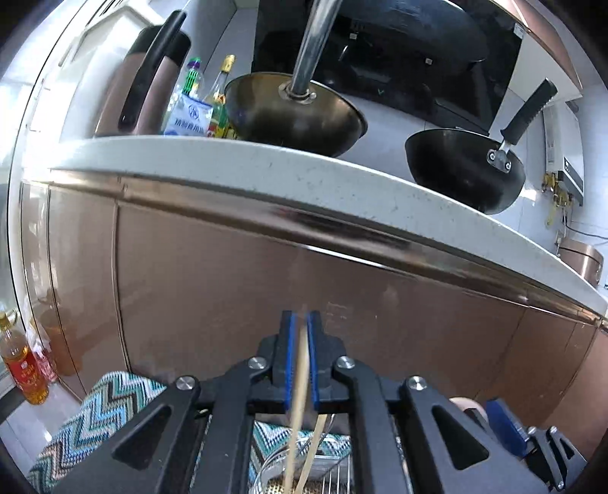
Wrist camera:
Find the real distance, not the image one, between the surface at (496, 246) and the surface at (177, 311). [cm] Approx. 36.6 cm
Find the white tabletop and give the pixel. (304, 175)
